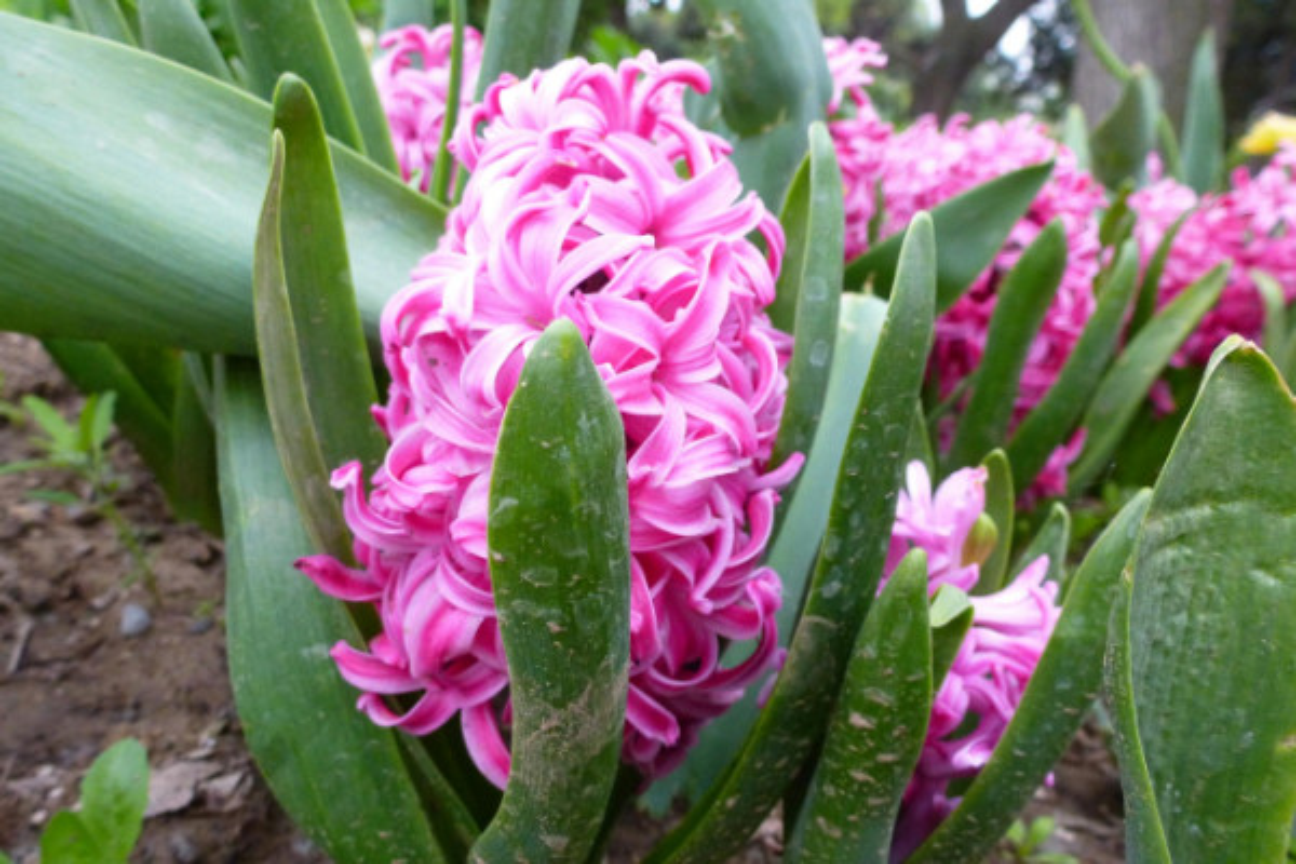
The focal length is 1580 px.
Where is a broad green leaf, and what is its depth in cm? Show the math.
Position in the image: (791, 541)
Endpoints: (692, 800), (878, 299)
Size in pixels = √((878 - 692)² + (800 - 299)²) = 534 px
True size ≈ 12.4 cm
Distance = focal length · true size / size in pixels = 1580 · 12.4 / 534 = 36.7 cm
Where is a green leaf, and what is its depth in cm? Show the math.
Position in the image: (292, 381)
Endpoints: (275, 130), (322, 549)
Size in pixels = √((322 - 275)² + (549 - 130)²) = 422 px
True size ≈ 7.9 cm
Distance = focal length · true size / size in pixels = 1580 · 7.9 / 422 = 29.6 cm
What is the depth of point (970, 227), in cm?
44.9
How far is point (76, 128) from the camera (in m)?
0.310
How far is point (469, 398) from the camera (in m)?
0.293
